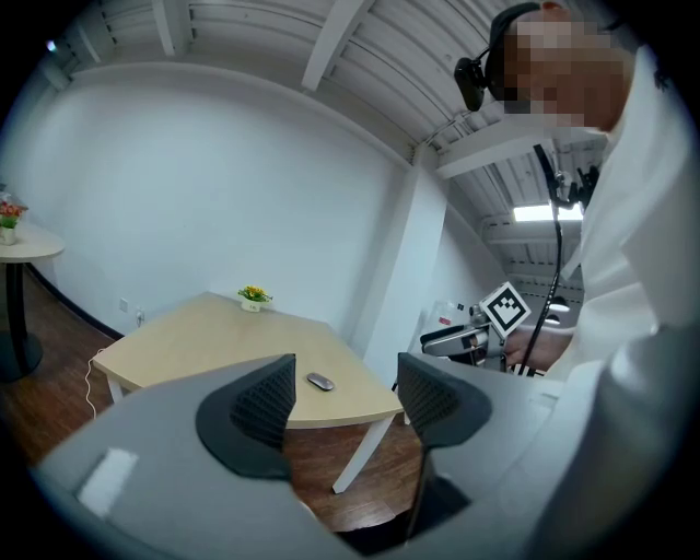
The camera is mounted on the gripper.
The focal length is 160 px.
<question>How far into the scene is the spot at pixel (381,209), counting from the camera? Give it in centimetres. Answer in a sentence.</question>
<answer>From where the picture was taken, the spot at pixel (381,209) is about 156.7 centimetres away.</answer>
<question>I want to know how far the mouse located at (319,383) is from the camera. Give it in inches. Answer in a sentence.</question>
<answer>Along the camera's viewing axis, the mouse located at (319,383) is 20.4 inches out.</answer>
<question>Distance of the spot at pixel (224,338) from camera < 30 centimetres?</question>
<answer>No.</answer>
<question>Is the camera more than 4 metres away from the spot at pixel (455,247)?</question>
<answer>No.</answer>
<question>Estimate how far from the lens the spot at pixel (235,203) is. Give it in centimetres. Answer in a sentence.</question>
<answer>The estimated depth of the spot at pixel (235,203) from the camera is 99.4 centimetres.</answer>
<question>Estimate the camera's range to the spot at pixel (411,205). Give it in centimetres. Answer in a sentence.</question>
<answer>Relative to the camera, the spot at pixel (411,205) sits at a depth of 146.6 centimetres.</answer>
